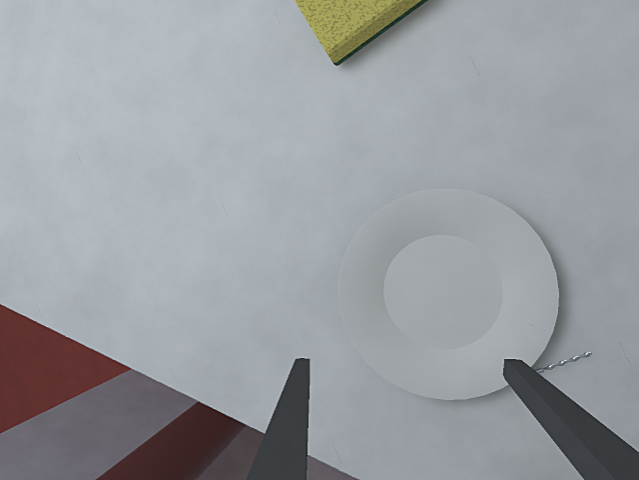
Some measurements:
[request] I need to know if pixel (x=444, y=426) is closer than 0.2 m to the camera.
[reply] no
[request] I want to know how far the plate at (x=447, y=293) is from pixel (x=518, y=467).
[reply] roughly 0.136 m
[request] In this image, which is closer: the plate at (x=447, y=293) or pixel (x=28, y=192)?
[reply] Going with the plate at (x=447, y=293).
